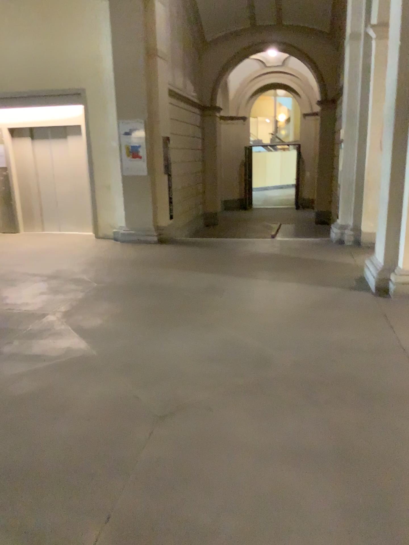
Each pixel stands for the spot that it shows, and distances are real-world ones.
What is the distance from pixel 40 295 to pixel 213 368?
257 cm

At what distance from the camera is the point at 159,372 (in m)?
3.18

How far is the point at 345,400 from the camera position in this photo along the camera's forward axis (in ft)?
9.11

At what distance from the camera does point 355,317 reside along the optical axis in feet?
13.6

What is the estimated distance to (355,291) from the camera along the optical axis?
487cm

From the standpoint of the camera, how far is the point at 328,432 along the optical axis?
8.11 feet

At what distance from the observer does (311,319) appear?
4109 mm

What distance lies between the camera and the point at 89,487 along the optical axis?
2100mm

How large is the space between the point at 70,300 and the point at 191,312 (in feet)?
4.53

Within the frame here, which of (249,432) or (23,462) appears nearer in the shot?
(23,462)

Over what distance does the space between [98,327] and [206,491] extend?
2.25 m

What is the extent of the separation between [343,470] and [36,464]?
1517 mm

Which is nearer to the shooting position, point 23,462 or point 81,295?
point 23,462

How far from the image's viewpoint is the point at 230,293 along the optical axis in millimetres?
4895

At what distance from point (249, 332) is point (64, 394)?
1627 mm

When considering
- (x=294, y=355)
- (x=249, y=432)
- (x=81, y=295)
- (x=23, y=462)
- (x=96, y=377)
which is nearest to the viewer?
(x=23, y=462)

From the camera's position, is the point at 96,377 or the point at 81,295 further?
the point at 81,295

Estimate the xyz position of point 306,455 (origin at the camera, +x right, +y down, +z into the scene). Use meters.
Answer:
(0.52, 0.96, 2.29)

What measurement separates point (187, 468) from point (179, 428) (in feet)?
1.12

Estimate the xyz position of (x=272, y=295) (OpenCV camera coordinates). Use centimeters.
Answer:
(74, 31, 479)

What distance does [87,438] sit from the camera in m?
2.46

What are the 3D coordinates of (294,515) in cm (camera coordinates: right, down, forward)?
(38, 105, 190)

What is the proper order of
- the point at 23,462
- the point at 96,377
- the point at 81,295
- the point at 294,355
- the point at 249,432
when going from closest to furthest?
the point at 23,462 → the point at 249,432 → the point at 96,377 → the point at 294,355 → the point at 81,295
